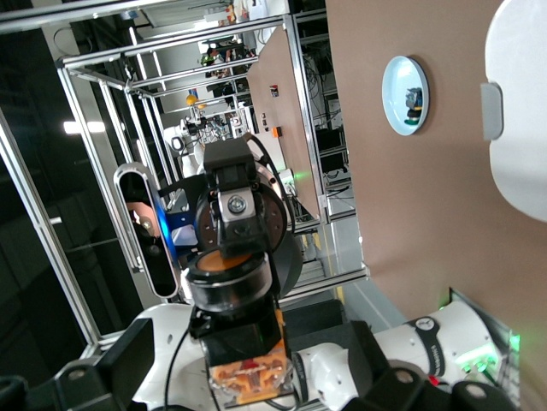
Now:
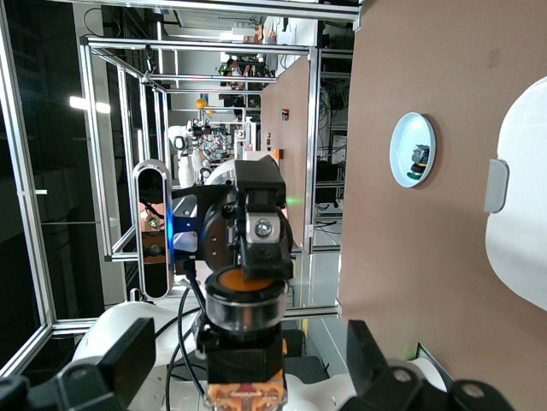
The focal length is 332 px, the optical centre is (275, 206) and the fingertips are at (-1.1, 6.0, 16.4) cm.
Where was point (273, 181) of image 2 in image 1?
[239, 155]
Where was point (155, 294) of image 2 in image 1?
[165, 293]
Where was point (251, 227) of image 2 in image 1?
[224, 206]
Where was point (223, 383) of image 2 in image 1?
[225, 363]
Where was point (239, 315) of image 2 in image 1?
[224, 295]
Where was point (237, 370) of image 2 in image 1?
[234, 348]
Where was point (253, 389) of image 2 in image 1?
[256, 363]
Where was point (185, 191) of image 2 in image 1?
[173, 186]
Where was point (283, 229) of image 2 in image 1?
[260, 202]
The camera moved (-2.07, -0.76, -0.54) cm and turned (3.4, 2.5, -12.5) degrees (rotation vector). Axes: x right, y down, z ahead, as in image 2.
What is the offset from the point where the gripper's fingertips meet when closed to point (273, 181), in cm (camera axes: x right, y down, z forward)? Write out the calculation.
Match in image 1: (239, 155)
Lens distortion: small
Without the rotation = (239, 155) rotated by (-3.4, -2.5, 12.5) degrees = (234, 167)
Disparity in x = 234 − 273 = -39 px
Pixels from centre = 234 − 275 = -41 px
Depth = (focal length × move right − pixels from centre × move ahead) / disparity = (332 × (-2.07) − (-41) × (-0.54)) / (-39) = (-687.24 − 22.14) / (-39) = -709.38 / (-39) = 18.2 cm
Right of the camera = (x − centre x) × depth / focal length = (273 − 275) × 18.2 / 332 = -0.1 cm
Down from the camera = (y − centre y) × depth / focal length = (181 − 206) × 18.2 / 332 = -1.4 cm
Offset = (right, down, depth) − fingertips = (-0.1, -1.4, 18.2) − (-1.1, 6.0, 16.4) = (1.0, -7.4, 1.8) cm
Between the fingers? no
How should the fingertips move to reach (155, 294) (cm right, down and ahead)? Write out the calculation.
Match in image 1: (165, 293)
Lens distortion: small
Without the rotation = (165, 293) rotated by (-3.4, -2.5, 12.5) degrees = (128, 287)
Disparity in x = 128 − 155 = -27 px
Pixels from centre = 128 − 275 = -147 px
Depth = (focal length × move right − pixels from centre × move ahead) / disparity = (332 × (-2.07) − (-147) × (-0.54)) / (-27) = (-687.24 − 79.38) / (-27) = -766.62 / (-27) = 28.4 cm
Right of the camera ≈ -10.4 cm
Down from the camera ≈ 7.6 cm
Offset = (right, down, depth) − fingertips = (-10.4, 7.6, 28.4) − (-1.1, 6.0, 16.4) = (-9.3, 1.6, 12.0) cm
Between the fingers? no
